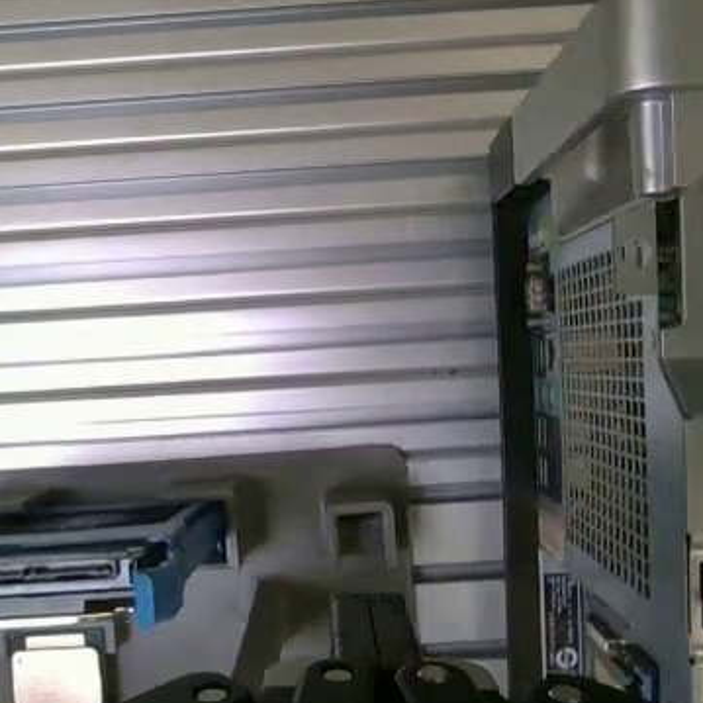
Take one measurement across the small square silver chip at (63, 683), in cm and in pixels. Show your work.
Real size ≈ 4.6 cm
Edge pixels: (12, 690), (107, 678)
Apparent size = √((107 - 12)² + (690 - 678)²) = 96 px
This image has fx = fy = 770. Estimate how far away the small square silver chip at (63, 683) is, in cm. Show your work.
Distance from the camera = focal length × real size / apparent size = 770 × 4.6 / 96 = 36.9 cm
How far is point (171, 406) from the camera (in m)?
0.379
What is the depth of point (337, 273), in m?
0.375
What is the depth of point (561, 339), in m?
0.314
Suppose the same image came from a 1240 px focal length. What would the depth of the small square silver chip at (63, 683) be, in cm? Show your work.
Distance from the camera = focal length × real size / apparent size = 1240 × 4.6 / 96 = 59.4 cm
